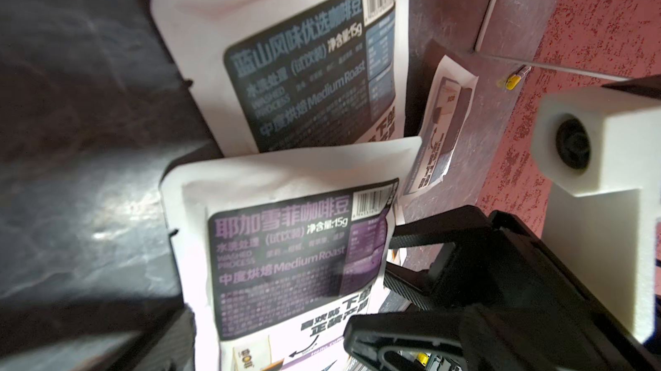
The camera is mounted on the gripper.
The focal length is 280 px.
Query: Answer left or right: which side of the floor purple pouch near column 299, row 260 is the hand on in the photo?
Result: right
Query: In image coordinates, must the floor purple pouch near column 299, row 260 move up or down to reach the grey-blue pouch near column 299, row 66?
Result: up
